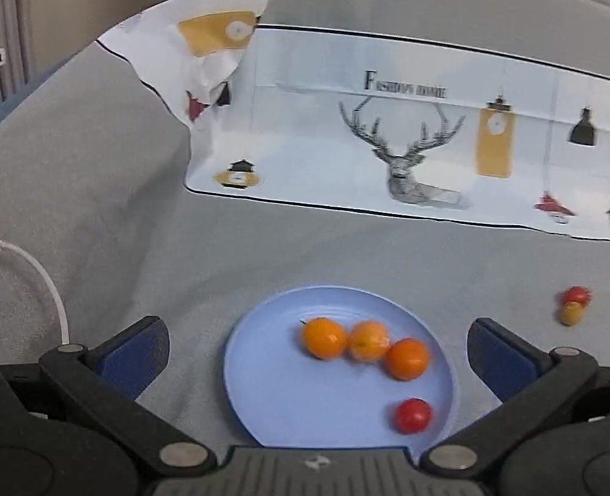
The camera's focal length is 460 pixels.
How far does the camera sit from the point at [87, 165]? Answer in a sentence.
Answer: The point at [87, 165] sits 34.7 cm from the camera.
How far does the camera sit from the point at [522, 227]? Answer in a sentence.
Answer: The point at [522, 227] sits 59.3 cm from the camera.
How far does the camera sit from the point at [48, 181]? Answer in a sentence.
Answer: The point at [48, 181] sits 30.7 cm from the camera.
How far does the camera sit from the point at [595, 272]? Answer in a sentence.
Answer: The point at [595, 272] sits 53.9 cm from the camera.
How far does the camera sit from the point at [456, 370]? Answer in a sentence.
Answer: The point at [456, 370] sits 40.9 cm from the camera.
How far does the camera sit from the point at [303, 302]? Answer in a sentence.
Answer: The point at [303, 302] sits 43.4 cm from the camera.
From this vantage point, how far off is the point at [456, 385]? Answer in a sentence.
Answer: The point at [456, 385] lies at roughly 37.1 cm from the camera.
